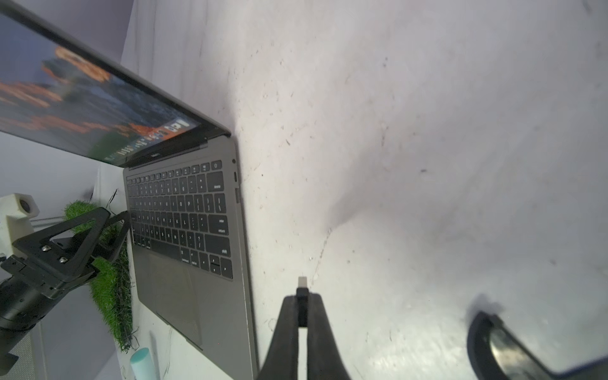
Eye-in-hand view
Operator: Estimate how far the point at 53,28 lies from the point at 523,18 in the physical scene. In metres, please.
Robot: Looks like 0.200 metres.
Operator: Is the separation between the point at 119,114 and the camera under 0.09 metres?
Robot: Nope
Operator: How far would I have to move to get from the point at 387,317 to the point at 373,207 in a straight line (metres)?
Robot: Around 0.058 metres, point to point.
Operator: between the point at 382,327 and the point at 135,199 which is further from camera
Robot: The point at 135,199 is more distant.
